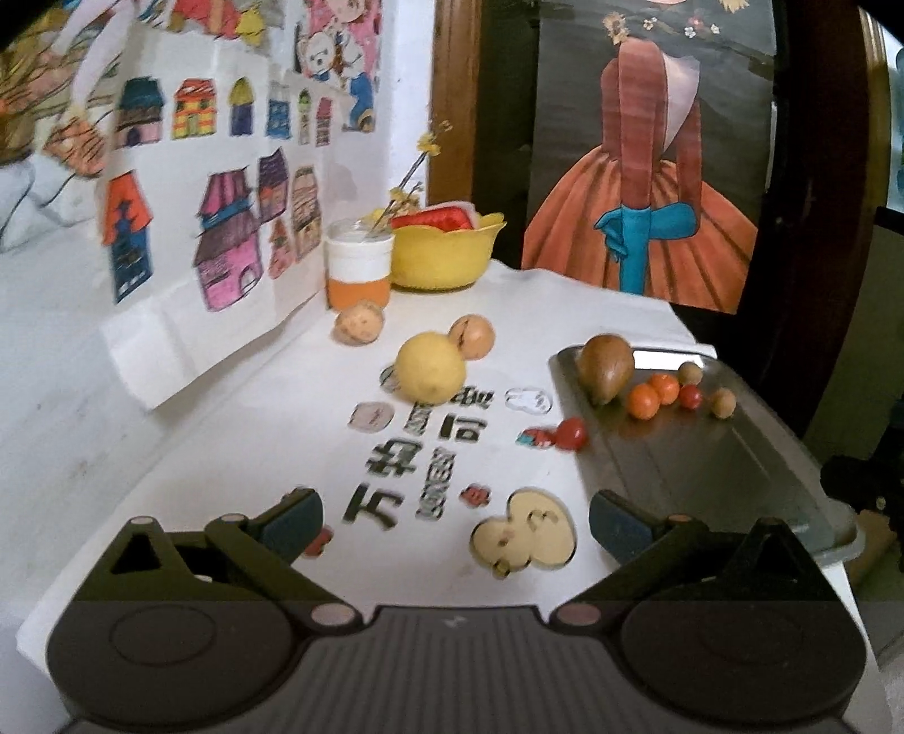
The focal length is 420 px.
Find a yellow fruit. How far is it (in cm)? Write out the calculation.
Position in the image: (428, 363)
Opposite edges: (430, 332), (430, 404)
Span in the image = 404 - 332 = 72 px
Actual span ~ 5.6 cm
Distance = focal length * actual span / span in the image = 420 * 5.6 / 72 = 32.7 cm
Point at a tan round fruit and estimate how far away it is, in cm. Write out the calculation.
Position in the image: (472, 332)
Opposite edges: (461, 318), (486, 354)
Span in the image = sqrt((486 - 461)**2 + (354 - 318)**2) = 44 px
Actual span ~ 4.3 cm
Distance = focal length * actual span / span in the image = 420 * 4.3 / 44 = 41.0 cm
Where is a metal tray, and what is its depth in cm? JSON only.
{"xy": [733, 472], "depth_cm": 27.0}
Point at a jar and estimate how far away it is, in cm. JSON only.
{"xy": [359, 258], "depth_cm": 45.8}
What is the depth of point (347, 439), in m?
0.294
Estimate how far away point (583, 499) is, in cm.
25.5
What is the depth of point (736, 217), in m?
0.788
